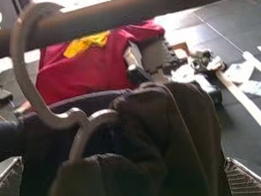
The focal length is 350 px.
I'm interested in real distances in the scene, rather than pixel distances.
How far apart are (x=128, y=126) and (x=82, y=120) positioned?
2.1 centimetres

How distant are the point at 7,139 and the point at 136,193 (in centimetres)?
7.1

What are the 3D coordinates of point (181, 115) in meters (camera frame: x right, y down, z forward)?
(0.023, 0.008, 0.165)

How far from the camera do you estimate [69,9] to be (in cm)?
20.4

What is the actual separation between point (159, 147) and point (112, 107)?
0.04 metres

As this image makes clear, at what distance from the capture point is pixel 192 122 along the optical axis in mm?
166

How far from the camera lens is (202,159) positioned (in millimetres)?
157

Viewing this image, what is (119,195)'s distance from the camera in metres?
0.14

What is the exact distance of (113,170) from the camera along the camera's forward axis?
0.14 metres

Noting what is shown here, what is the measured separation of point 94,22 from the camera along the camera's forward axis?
206 mm

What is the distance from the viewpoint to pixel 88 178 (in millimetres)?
139

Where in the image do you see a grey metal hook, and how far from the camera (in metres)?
(21, 65), 0.179 metres

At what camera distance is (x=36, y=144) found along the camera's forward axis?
0.18m

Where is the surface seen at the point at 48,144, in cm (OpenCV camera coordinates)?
(-4.4, 2.5, 18.3)

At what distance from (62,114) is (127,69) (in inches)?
42.20
